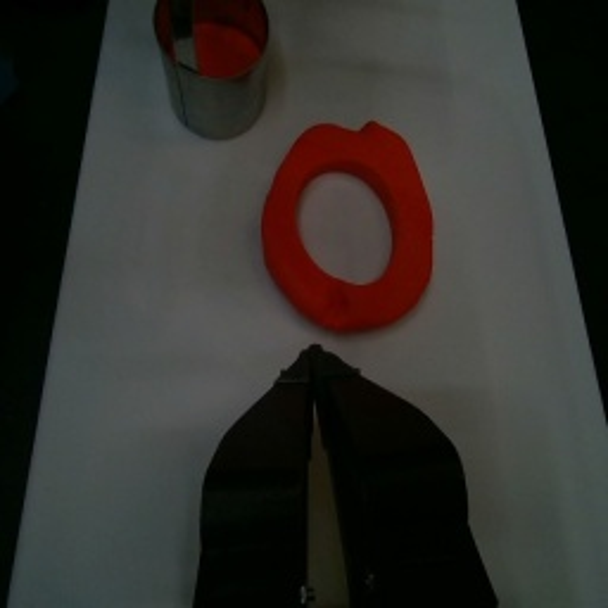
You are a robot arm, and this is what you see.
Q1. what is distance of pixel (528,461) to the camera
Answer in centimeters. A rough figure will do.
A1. Approximately 19 centimeters.

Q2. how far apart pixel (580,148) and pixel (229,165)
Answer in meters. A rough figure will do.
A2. Approximately 0.23 meters.

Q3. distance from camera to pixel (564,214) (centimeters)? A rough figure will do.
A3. Approximately 23 centimeters.

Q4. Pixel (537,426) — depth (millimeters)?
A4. Approximately 195 millimeters.

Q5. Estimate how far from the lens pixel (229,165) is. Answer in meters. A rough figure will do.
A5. Approximately 0.21 meters.

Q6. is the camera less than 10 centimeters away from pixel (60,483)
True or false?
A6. False.

